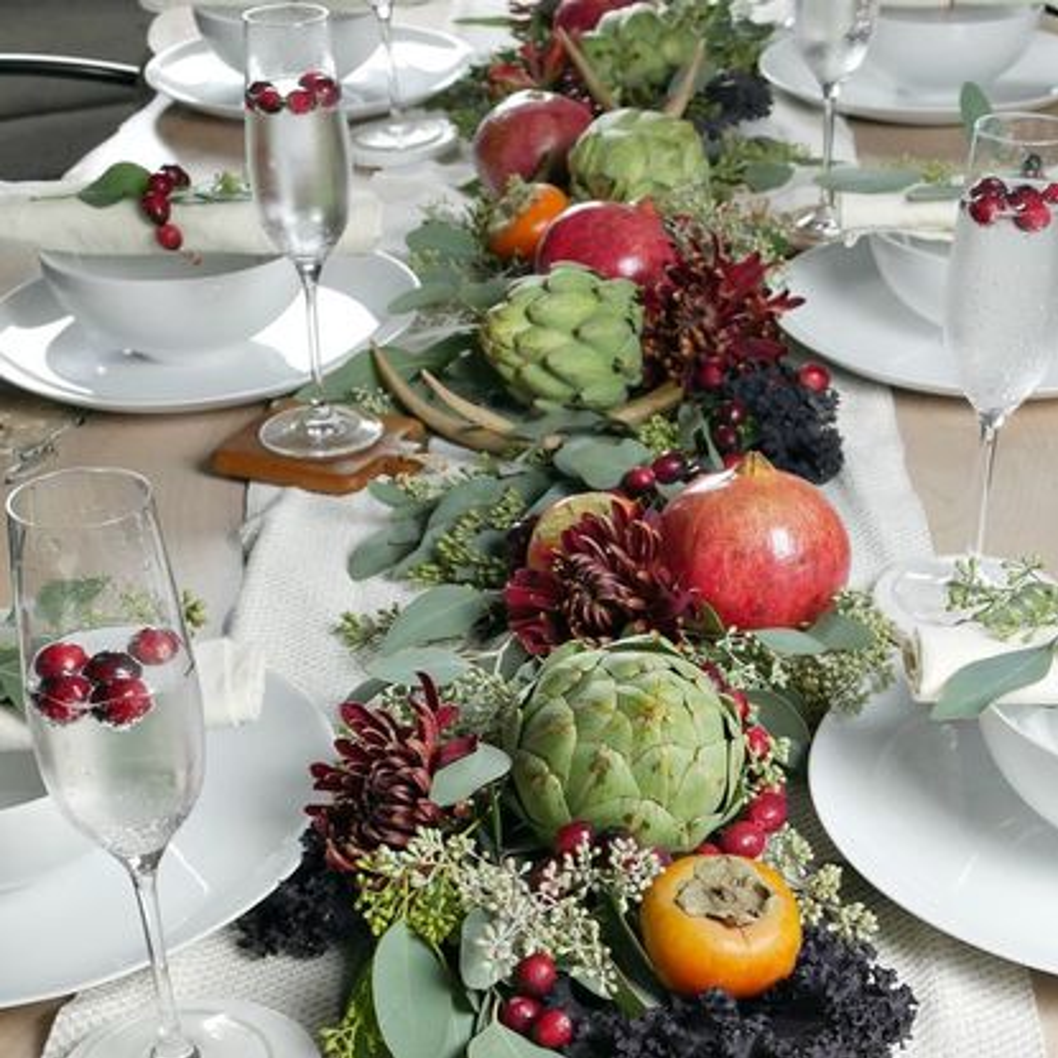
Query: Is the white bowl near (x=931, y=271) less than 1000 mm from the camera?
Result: no
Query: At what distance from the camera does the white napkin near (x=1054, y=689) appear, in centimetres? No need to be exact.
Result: 129 cm or so.
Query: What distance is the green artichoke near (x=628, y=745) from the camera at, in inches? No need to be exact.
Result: 50 in from the camera.
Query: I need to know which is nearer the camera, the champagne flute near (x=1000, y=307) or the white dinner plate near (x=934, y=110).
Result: The champagne flute is closest.
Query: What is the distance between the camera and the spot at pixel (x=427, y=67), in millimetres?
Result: About 2334 mm.
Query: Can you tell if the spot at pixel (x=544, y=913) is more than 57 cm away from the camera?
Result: yes
